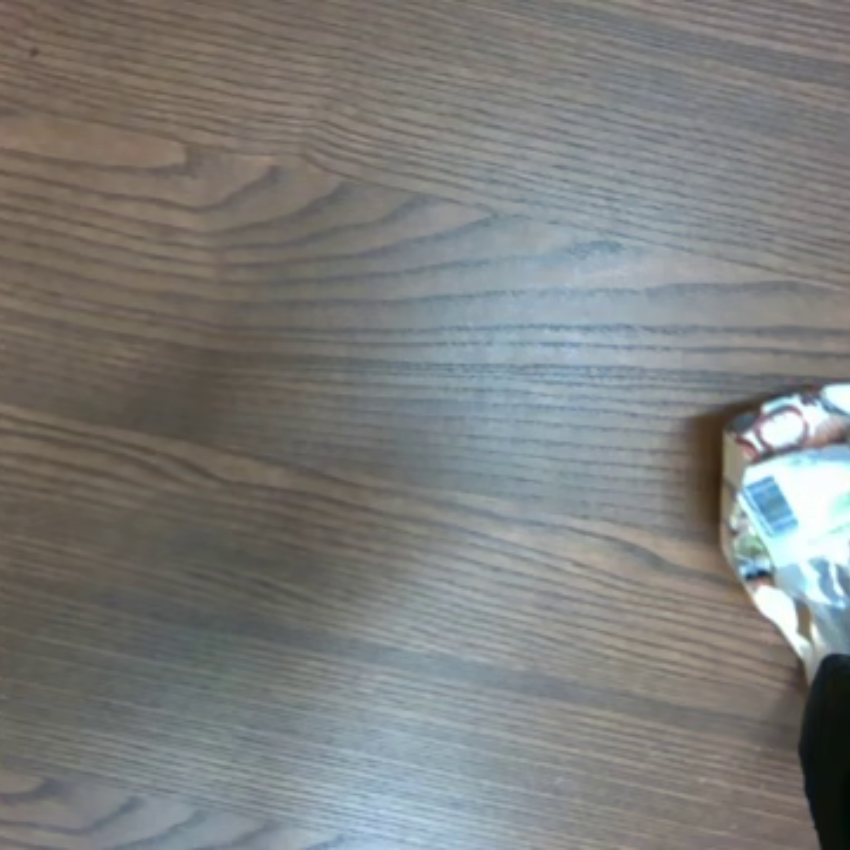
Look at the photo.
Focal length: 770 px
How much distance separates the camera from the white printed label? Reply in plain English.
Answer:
Looks like 11.9 in.
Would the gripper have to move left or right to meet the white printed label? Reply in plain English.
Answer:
That's right.
